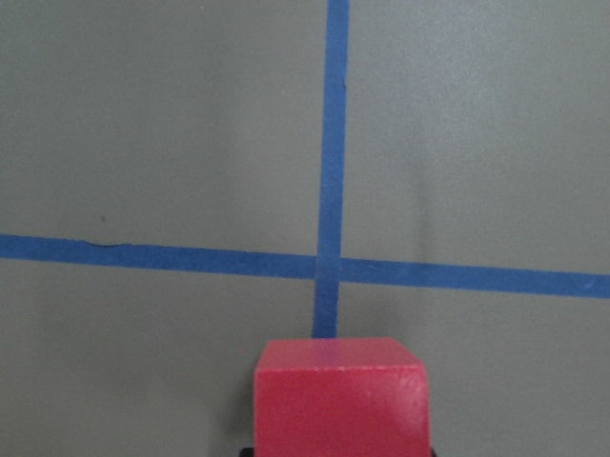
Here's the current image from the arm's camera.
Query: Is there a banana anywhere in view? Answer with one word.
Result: No
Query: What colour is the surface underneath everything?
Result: The surface is grey.
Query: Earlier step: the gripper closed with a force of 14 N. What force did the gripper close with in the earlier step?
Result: 14 N
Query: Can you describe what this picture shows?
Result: A red block is seen close up at the bottom of the view, above a grey surface marked with two crossing blue lines.
Query: Let me know the depth of the crossing at x=326, y=263.
Result: The depth is 186 mm.
